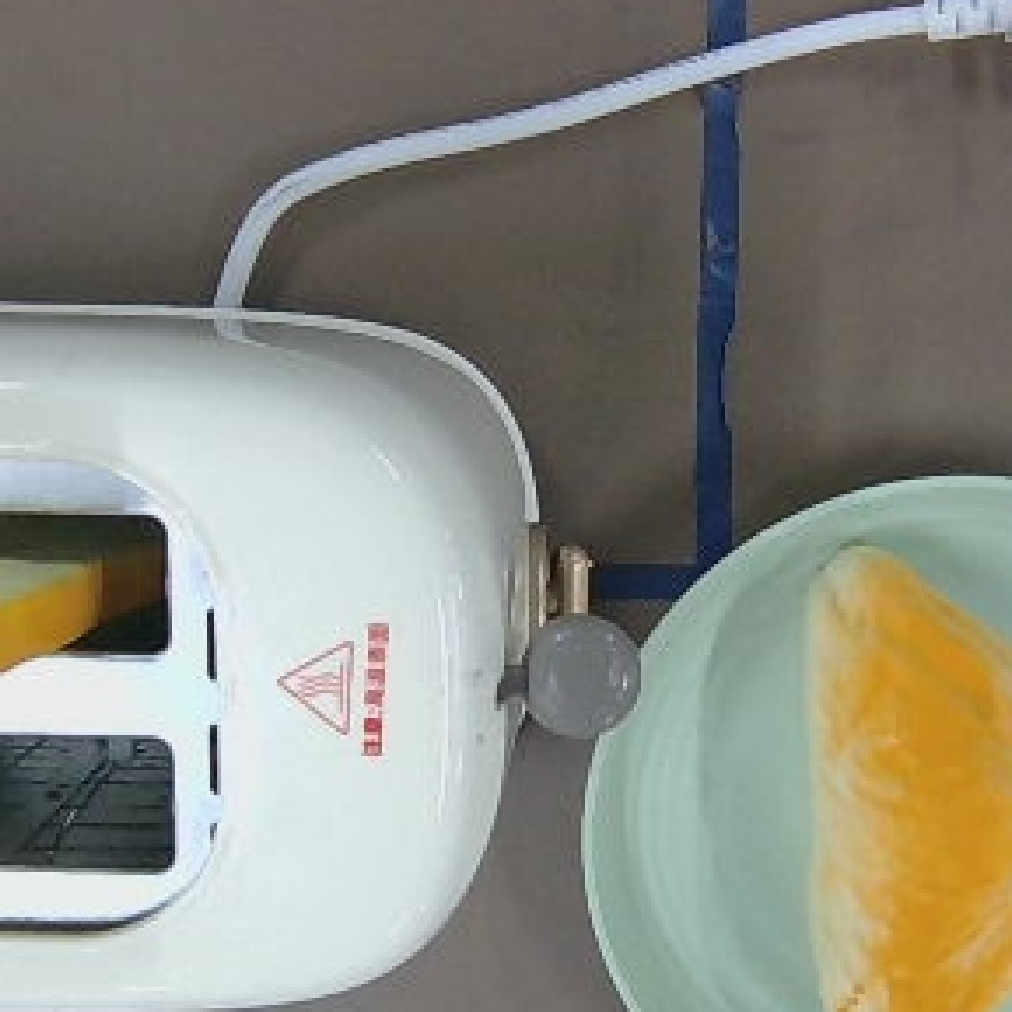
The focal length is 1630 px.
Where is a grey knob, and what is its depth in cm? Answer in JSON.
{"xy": [583, 663], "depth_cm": 31.5}
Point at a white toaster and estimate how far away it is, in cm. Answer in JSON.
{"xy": [225, 803], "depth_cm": 29.9}
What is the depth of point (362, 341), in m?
0.411
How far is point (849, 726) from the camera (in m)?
0.415
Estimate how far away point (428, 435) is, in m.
0.297
